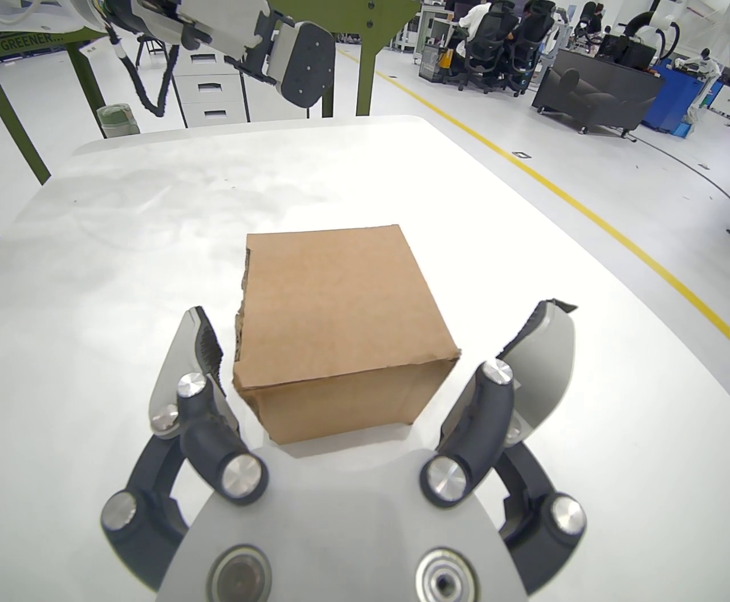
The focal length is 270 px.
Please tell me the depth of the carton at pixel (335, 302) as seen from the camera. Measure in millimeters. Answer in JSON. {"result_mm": 109}
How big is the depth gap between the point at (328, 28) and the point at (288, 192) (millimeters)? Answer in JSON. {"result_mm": 118}
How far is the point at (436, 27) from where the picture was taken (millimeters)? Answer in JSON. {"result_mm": 3580}
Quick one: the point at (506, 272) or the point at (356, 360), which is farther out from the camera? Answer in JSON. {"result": "point at (506, 272)"}
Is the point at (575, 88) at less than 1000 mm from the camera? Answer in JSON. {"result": false}
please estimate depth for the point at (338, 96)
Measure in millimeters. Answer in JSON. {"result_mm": 2758}
